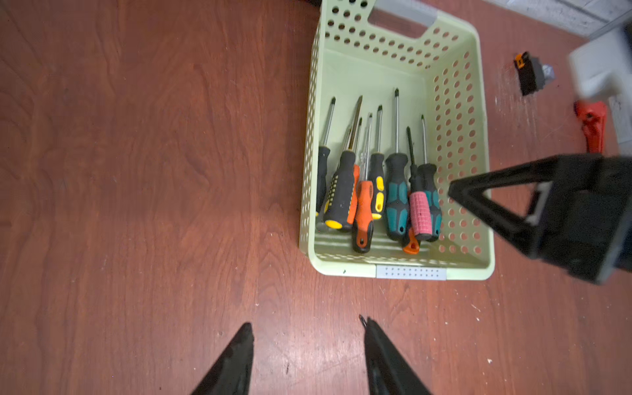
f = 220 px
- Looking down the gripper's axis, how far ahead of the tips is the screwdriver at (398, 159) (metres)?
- about 0.236 m
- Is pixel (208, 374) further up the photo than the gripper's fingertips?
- no
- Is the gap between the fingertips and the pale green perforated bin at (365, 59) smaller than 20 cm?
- no
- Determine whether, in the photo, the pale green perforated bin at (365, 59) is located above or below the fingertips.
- above
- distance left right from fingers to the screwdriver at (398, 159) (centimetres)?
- 11.9 cm to the right
